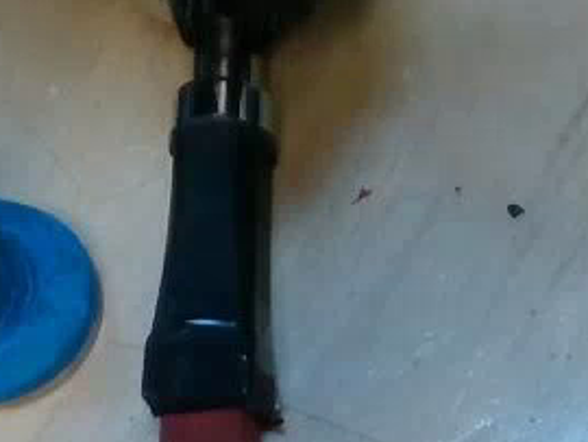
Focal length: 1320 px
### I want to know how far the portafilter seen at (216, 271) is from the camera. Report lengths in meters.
About 0.309 m

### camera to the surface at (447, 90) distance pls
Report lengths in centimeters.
About 34.3 cm

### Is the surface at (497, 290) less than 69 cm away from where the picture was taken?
Yes

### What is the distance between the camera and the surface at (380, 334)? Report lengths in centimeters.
About 32.4 cm

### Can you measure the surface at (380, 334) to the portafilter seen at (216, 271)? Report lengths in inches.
About 1.7 in

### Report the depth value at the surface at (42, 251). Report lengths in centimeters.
About 32.9 cm

